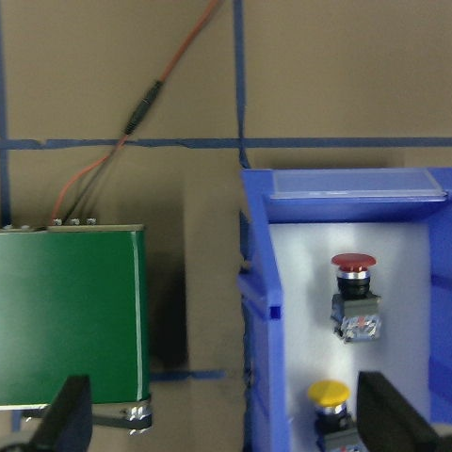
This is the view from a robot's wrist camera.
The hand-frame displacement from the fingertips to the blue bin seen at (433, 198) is 20 centimetres to the right, 6 centimetres up and 23 centimetres forward.
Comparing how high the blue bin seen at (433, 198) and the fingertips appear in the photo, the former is higher.
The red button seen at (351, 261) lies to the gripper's right.
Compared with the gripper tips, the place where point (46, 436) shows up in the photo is lower.
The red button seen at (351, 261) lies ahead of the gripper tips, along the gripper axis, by 24 centimetres.
